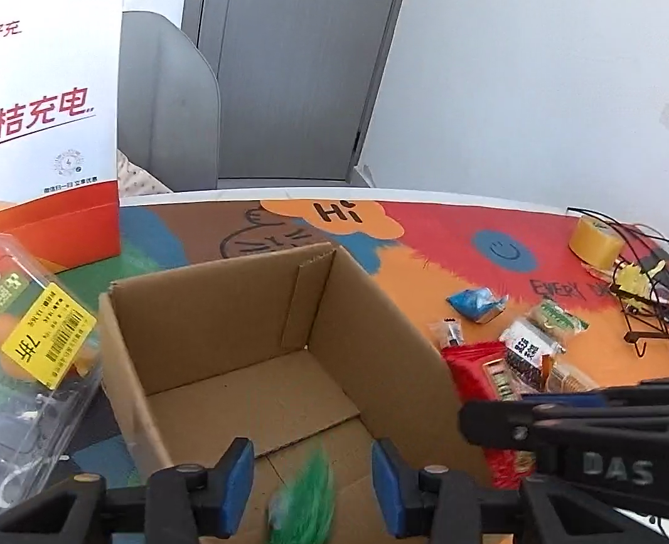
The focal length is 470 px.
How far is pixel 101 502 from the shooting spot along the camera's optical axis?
0.258ft

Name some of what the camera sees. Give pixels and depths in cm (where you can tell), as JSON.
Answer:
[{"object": "orange-and-white paper bag", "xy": [6, 137], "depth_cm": 27.1}, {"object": "green snack packet", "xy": [304, 510]}, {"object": "tape roll", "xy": [593, 240], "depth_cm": 60.5}, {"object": "open cardboard box", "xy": [383, 325], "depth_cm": 27.7}]

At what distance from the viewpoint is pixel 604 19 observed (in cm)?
91.0

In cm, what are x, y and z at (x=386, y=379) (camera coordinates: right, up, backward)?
(3.2, -6.6, -28.4)

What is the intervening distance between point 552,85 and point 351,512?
1.240 metres

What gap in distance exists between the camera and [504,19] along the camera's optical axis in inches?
49.08

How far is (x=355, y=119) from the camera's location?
2088 millimetres

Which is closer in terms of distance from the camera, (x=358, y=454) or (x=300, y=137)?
(x=358, y=454)

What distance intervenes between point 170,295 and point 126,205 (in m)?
0.277

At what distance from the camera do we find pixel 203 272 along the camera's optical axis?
0.255 meters

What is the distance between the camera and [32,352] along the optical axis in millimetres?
221

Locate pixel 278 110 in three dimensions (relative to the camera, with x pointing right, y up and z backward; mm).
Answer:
(-232, 704, -1934)

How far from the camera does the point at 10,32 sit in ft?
0.758

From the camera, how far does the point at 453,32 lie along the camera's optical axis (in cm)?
148.3

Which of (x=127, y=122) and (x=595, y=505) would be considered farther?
(x=127, y=122)

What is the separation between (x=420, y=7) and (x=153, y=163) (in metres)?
1.354

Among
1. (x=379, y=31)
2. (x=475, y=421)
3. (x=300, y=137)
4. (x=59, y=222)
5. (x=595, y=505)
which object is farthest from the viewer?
(x=300, y=137)

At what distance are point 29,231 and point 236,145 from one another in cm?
173.0
